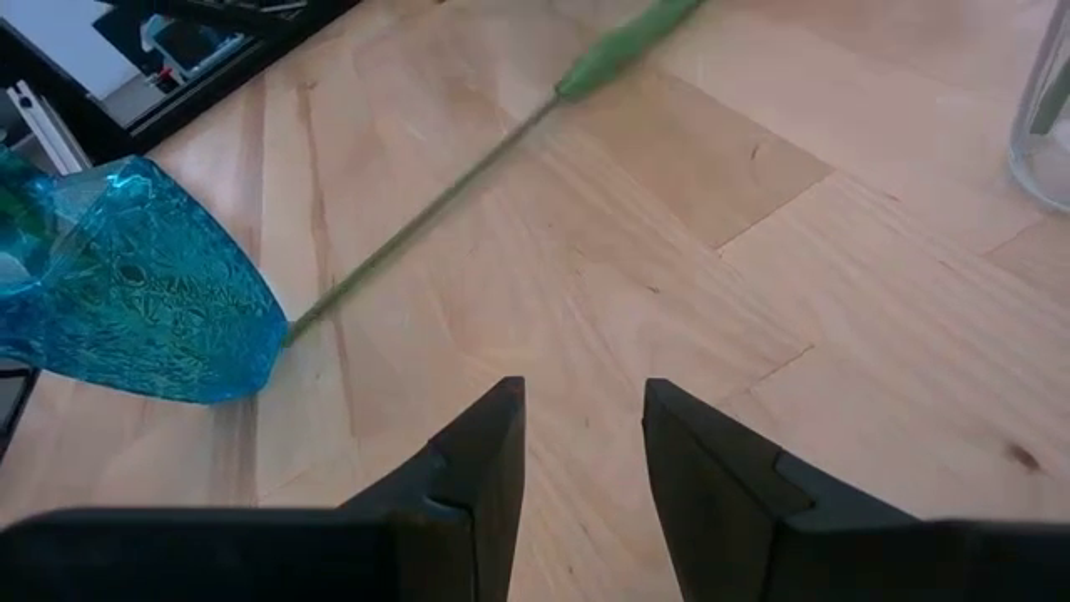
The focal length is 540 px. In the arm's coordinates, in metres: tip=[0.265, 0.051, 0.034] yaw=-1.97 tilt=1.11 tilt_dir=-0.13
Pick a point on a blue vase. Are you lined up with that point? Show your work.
Blue vase: pixel (142, 311)
Where the gripper would land if it went straight down: (660, 474)
Gap right in the picture ≈ -0.162 m
Gap up in the picture ≈ 0.066 m
Picture right, in the arm's axes = (cos(yaw), sin(yaw)) = (cos(-1.97), sin(-1.97)) = (-0.389, -0.921)
Picture up, in the arm's axes = (-sin(yaw), cos(yaw)) = (0.921, -0.389)
Move = gap right × picture right + gap up × picture up = -0.162 × (-0.389, -0.921) + 0.066 × (0.921, -0.389) = (0.124, 0.124) m
Goal = tip + move = (0.265, 0.051) + (0.124, 0.124) = (0.389, 0.175) m
Length of the move = √(0.124² + 0.124²) = 0.175 m
Lined up (within 0.02 m)? 0.175 ≥ 0.02, so no
